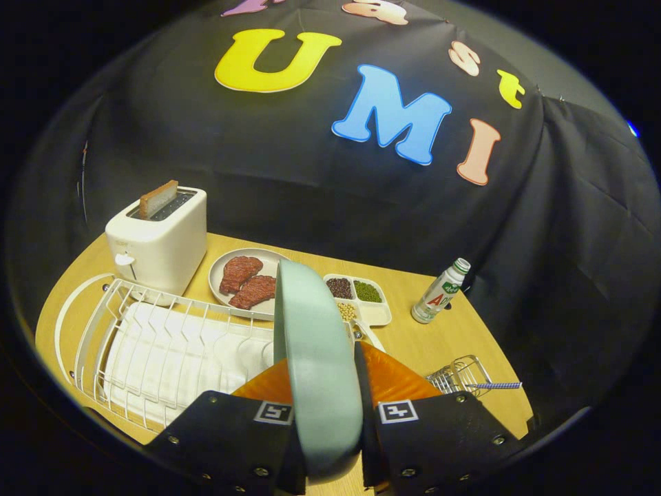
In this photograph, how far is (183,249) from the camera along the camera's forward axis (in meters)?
0.331

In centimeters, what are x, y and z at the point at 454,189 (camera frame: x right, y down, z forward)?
(45.7, -25.4, 72.3)

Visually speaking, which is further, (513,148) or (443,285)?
(513,148)

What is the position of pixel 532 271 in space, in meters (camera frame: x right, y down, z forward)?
(0.833, 0.098, 0.648)

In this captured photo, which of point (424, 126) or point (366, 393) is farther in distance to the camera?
point (424, 126)

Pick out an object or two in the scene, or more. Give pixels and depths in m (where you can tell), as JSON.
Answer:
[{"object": "pale green plate", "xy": [315, 358]}, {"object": "table", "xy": [424, 337], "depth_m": 0.437}, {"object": "wire basket", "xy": [459, 376]}, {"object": "white dish rack", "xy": [169, 344], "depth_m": 0.243}]

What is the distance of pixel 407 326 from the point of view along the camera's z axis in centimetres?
46.2

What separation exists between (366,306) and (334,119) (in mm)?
556

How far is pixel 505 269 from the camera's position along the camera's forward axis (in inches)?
30.45

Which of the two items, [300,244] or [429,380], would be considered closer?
[429,380]

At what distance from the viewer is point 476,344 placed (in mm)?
440

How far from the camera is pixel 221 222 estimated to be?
613 millimetres

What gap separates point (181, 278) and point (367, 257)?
61.9cm

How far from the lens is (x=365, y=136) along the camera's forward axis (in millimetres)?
568

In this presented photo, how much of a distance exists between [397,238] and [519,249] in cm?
57.5

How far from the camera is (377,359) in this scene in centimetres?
10.8

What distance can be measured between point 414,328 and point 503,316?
63.7 centimetres

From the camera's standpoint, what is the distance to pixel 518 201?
736 mm
